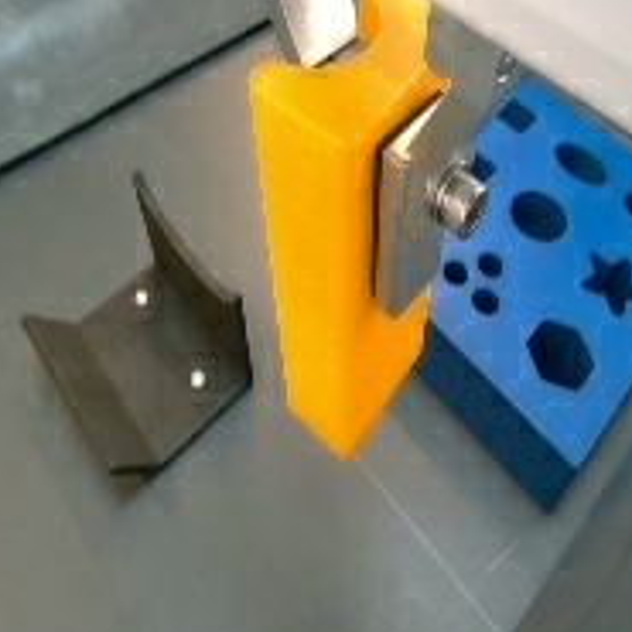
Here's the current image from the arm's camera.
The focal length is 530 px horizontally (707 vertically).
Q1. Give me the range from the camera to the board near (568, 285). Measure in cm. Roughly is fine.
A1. 36cm

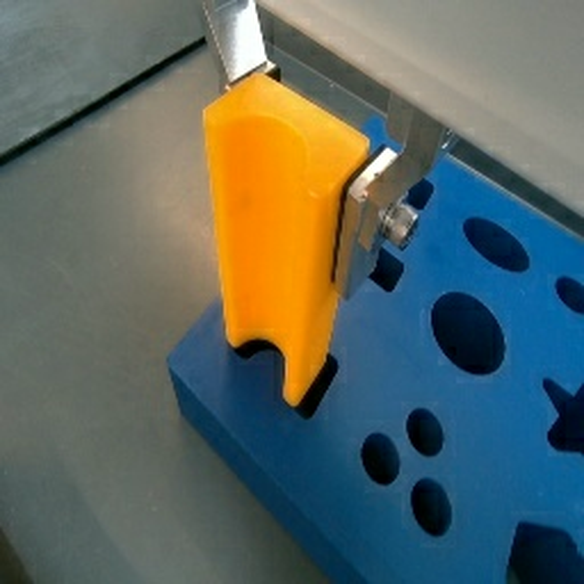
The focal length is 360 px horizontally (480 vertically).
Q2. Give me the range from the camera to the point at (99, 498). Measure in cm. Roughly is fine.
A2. 20cm

